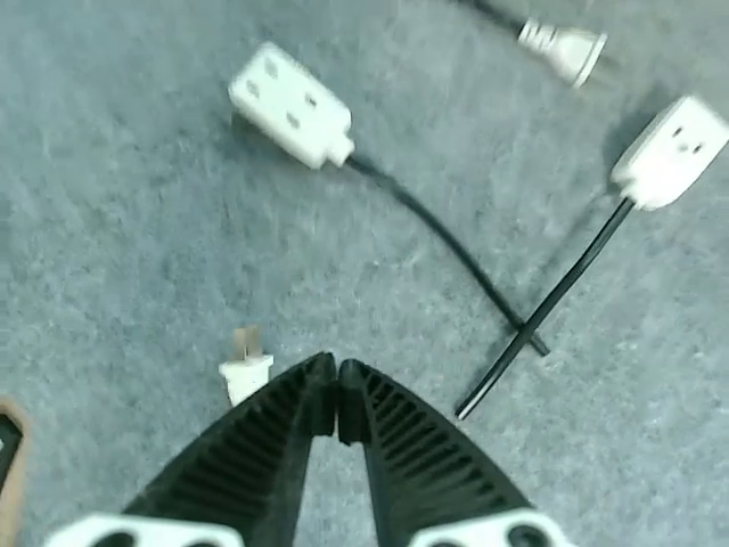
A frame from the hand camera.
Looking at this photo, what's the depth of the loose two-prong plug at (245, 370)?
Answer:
approx. 0.214 metres
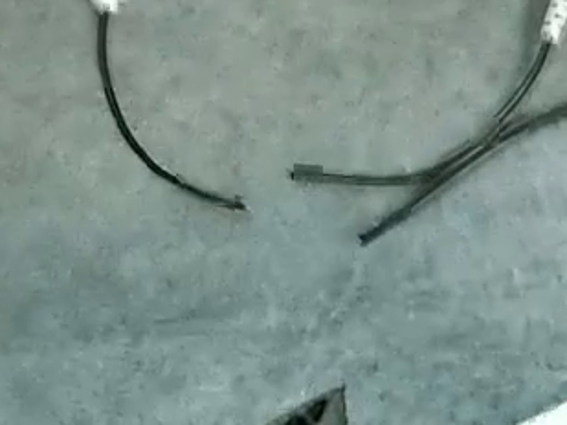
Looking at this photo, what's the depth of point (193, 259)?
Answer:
approx. 0.343 metres
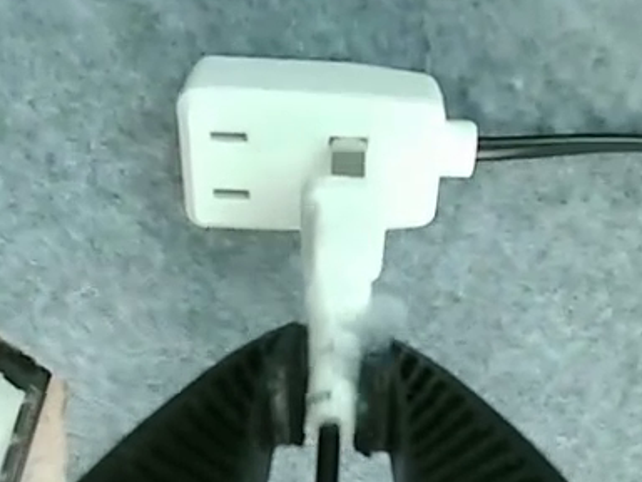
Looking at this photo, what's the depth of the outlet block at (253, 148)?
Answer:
approx. 0.138 metres
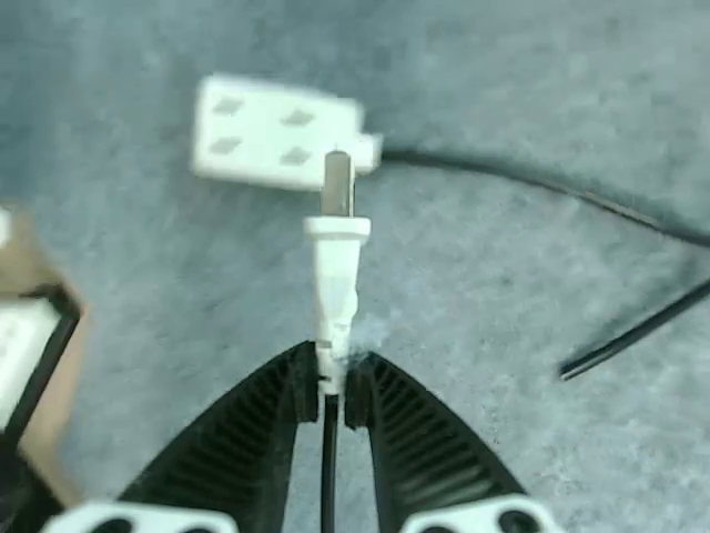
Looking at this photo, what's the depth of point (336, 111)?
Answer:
approx. 0.154 metres
